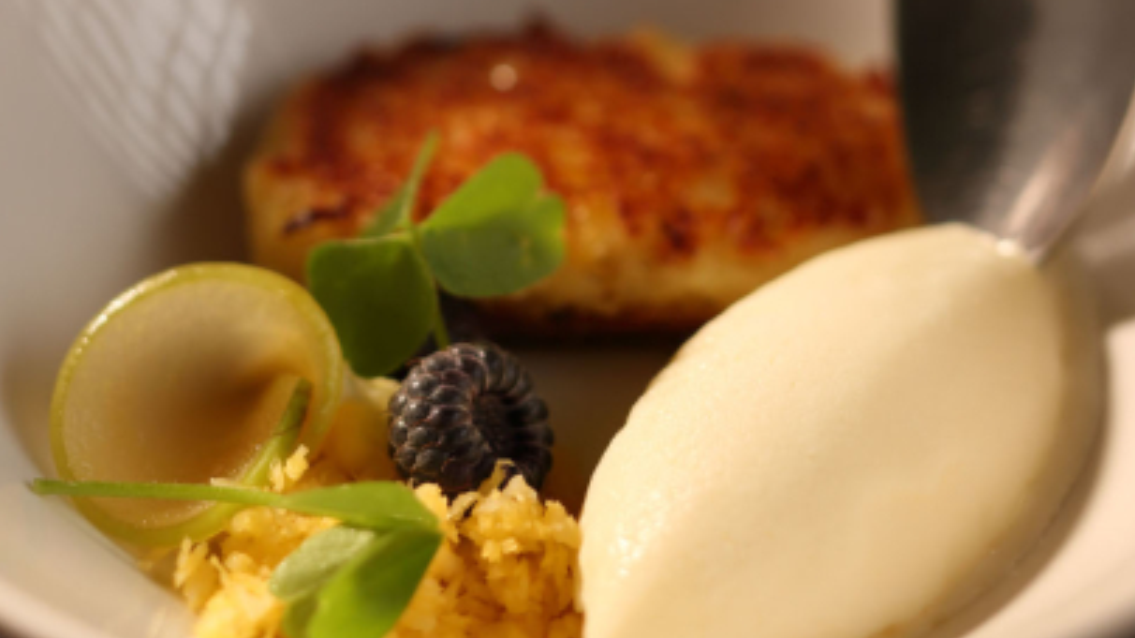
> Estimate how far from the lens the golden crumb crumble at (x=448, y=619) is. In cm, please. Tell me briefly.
Approximately 16.5 centimetres.
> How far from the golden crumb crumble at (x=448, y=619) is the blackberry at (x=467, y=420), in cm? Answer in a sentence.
The distance is about 2.5 centimetres.
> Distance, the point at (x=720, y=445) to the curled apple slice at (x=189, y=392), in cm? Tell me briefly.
approx 5.8 centimetres
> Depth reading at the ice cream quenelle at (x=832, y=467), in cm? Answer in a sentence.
The camera is 17.5 centimetres from the ice cream quenelle at (x=832, y=467).
